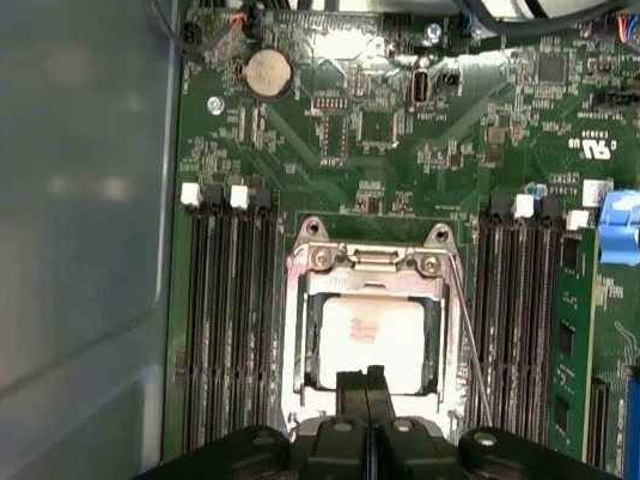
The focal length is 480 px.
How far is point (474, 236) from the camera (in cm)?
20.5
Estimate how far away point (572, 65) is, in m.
0.20
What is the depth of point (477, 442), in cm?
10.3
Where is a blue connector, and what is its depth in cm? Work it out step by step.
Position in the image: (620, 222)
Opposite edges: (618, 263), (624, 191)
Span in the image = sqrt((624 - 618)^2 + (263 - 191)^2) = 72 px
Real span ≈ 3.0 cm
Distance = focal length * real span / span in the image = 480 * 3.0 / 72 = 20.0 cm
